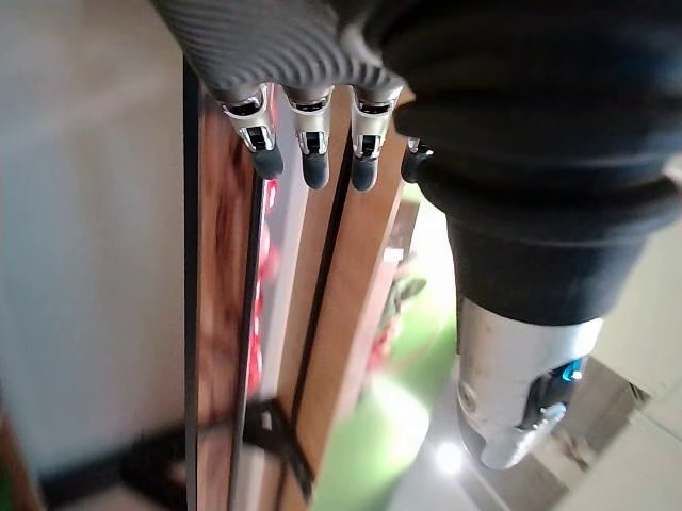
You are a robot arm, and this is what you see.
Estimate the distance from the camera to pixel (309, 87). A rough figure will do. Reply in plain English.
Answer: Pixel (309, 87) appears at a camera distance of 88 millimeters.
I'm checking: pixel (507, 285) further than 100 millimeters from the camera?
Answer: no
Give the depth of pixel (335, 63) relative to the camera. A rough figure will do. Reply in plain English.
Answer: The camera is separated from pixel (335, 63) by 77 millimeters.
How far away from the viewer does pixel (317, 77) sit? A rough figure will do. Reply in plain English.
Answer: From the lens, pixel (317, 77) is about 82 millimeters away.
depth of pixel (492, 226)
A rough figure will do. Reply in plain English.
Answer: The picture puts pixel (492, 226) at a depth of 64 millimeters.
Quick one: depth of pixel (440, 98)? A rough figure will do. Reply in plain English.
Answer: Pixel (440, 98) appears at a camera distance of 61 millimeters.
